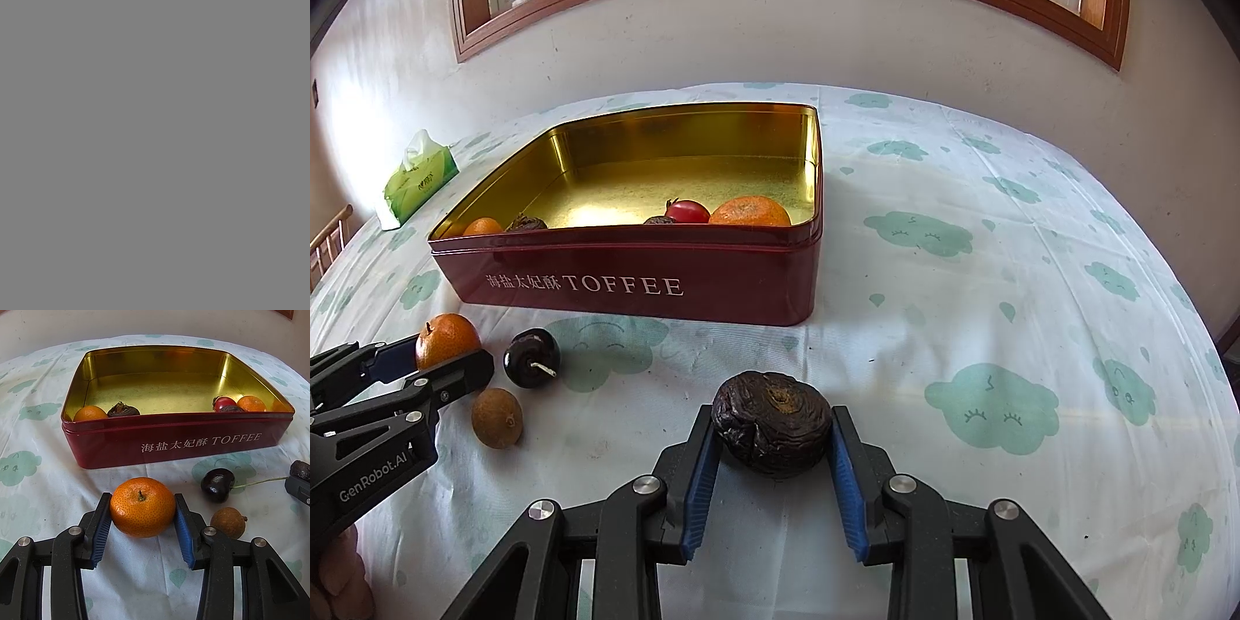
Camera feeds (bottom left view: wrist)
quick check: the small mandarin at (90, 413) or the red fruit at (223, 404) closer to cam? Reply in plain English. The small mandarin is closest.
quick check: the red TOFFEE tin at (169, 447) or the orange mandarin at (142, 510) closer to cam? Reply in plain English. The orange mandarin is closest.
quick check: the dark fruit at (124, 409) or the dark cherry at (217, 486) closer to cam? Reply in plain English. The dark cherry is closest.
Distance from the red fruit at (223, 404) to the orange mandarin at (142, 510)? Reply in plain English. Around 14.9 centimetres.
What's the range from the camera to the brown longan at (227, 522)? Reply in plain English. That's 9.6 centimetres.
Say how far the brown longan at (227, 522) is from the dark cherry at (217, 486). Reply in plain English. Around 2.9 centimetres, point to point.
